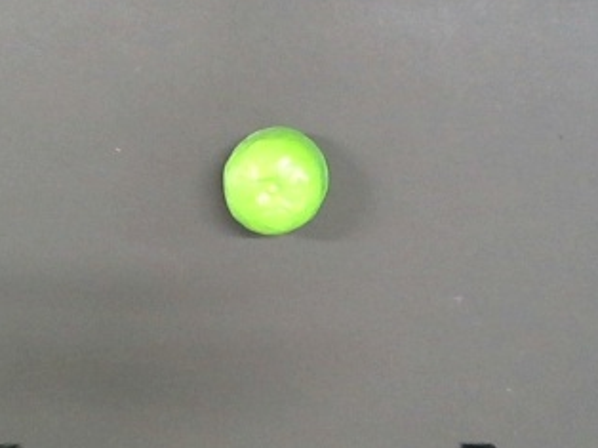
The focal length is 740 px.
Q1. Roughly how far is the spot at (172, 6) from the spot at (296, 138) in the actual scene? Answer in a sentence.
A1. The spot at (172, 6) and the spot at (296, 138) sit about 6 inches from each other.

Q2. Distance, the spot at (294, 285) to the spot at (73, 231)? Answer in a sentence.
A2. The actual distance between the spot at (294, 285) and the spot at (73, 231) is close to 7 inches.

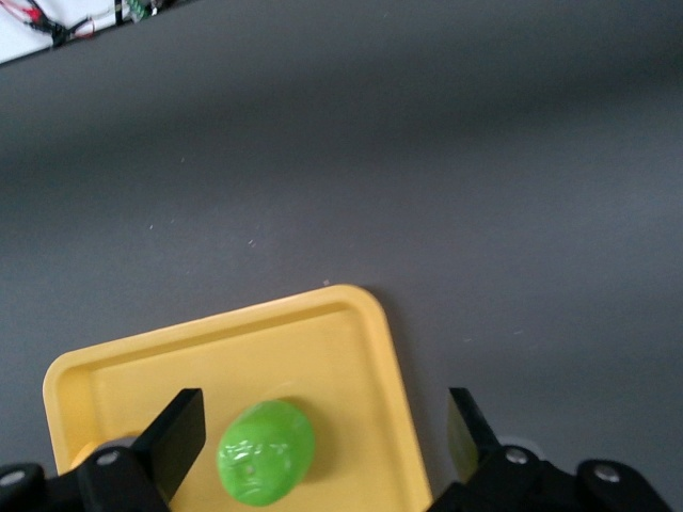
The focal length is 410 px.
Q3. Roughly how far is the spot at (95, 277) from the spot at (416, 201) in the actual scene? Answer in a sentence.
A3. The spot at (95, 277) and the spot at (416, 201) sit about 13 inches from each other.

Q4. Distance, the spot at (84, 226) to the spot at (444, 337)? Answer in a sentence.
A4. The actual distance between the spot at (84, 226) and the spot at (444, 337) is close to 14 inches.

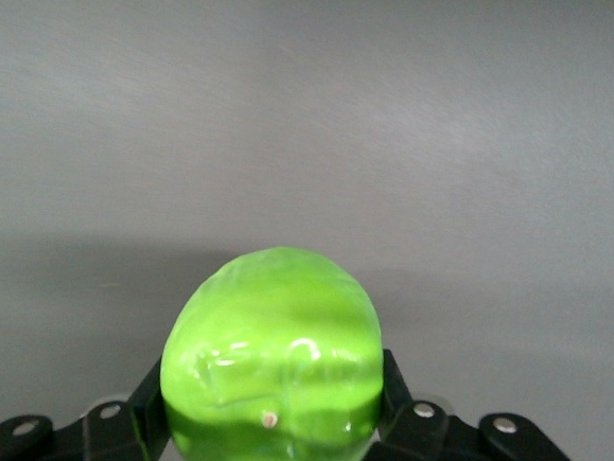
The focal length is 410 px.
Q5. Roughly how far is the spot at (217, 66) from the spot at (596, 215) in the actual scene? Answer in a sentence.
A5. The spot at (217, 66) and the spot at (596, 215) sit about 9 inches from each other.

Q6. Distance, the spot at (79, 13) to the spot at (330, 218)? Answer in a sentence.
A6. The actual distance between the spot at (79, 13) and the spot at (330, 218) is close to 7 inches.

